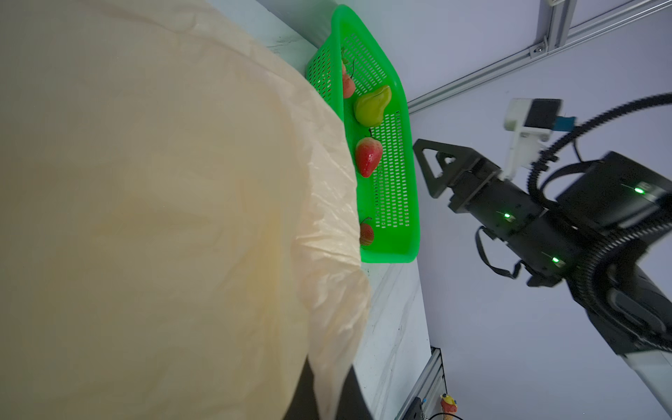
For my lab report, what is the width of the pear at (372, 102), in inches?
About 3.0 in, judging by the image.

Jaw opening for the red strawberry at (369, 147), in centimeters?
I'd put it at 5.5 cm.

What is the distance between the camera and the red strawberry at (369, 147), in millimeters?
Maybe 470 mm.

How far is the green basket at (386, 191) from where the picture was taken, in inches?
Somewhere near 20.4 in.

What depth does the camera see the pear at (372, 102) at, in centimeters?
Around 48.7 cm.

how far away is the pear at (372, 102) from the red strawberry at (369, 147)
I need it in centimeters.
About 9.3 cm.

